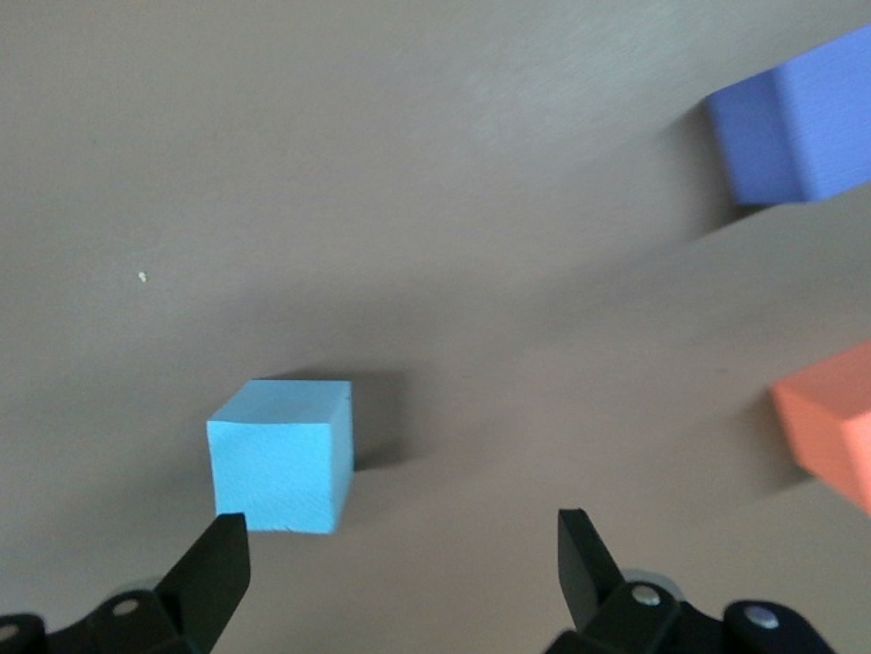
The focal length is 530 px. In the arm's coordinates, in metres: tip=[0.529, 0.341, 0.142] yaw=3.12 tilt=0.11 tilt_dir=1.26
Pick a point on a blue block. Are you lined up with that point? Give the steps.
Blue block: at (279, 439)
Where the gripper would land: (425, 378)
Gap right in the image ≈ -0.058 m
Gap up in the image ≈ 0.000 m
Image right, in the arm's axes = (cos(yaw), sin(yaw)) = (cos(3.12), sin(3.12)) = (-1.000, 0.022)
Image up, in the arm's axes = (-sin(yaw), cos(yaw)) = (-0.022, -1.000)
Move = gap right × image right + gap up × image up = -0.058 × (-1.000, 0.022) + 0.000 × (-0.022, -1.000) = (0.058, -0.001) m
New position = tip + move = (0.529, 0.341) + (0.058, -0.001) = (0.587, 0.340) m
Distance to move = √(0.058² + (-0.001)²) = 0.058 m
Lined up (within 0.02 m)? 0.058 ≥ 0.02, so no
